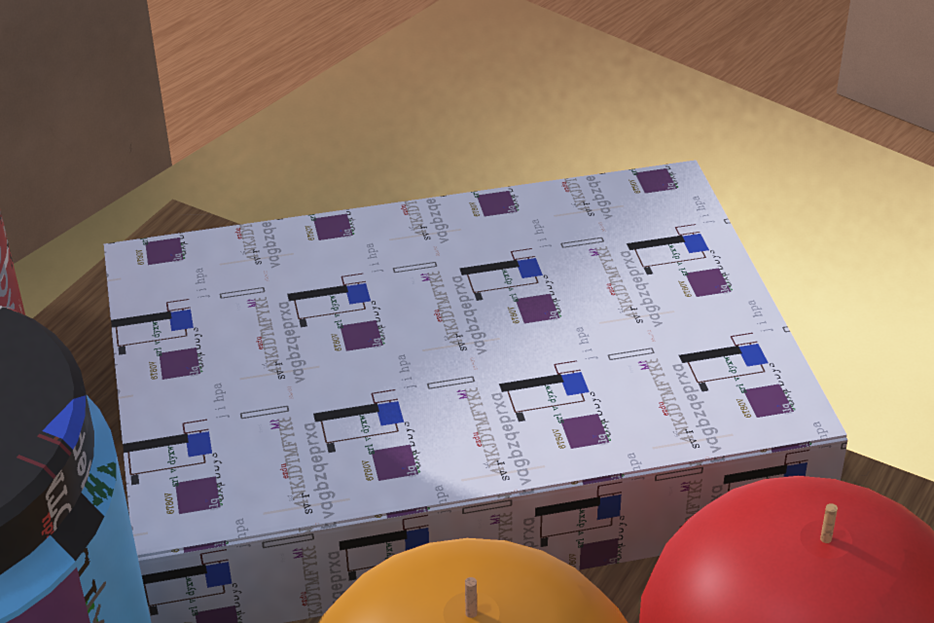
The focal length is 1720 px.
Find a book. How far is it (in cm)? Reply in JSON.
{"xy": [446, 386], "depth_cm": 48.1}
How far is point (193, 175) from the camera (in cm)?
61.9
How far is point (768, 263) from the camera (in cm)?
57.7
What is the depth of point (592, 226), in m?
0.54
